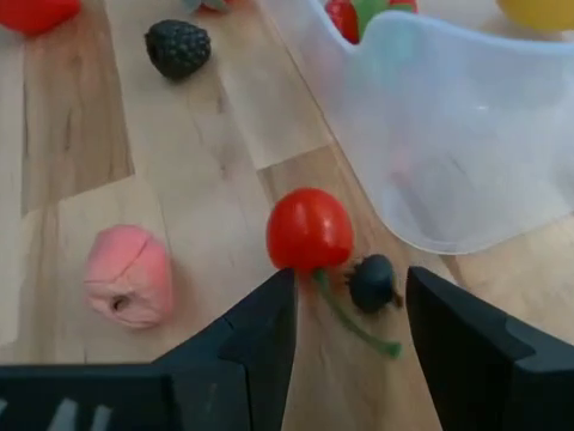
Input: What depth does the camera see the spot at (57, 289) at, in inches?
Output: Roughly 5.3 in.
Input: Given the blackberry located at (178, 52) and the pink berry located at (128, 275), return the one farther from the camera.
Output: The blackberry.
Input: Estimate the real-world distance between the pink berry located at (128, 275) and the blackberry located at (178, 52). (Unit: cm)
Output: Roughly 10.5 cm.
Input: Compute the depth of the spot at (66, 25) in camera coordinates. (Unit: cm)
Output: Roughly 21.7 cm.
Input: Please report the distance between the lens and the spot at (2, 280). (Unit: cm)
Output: Roughly 13.9 cm.
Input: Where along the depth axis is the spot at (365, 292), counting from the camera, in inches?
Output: Roughly 4.4 in.
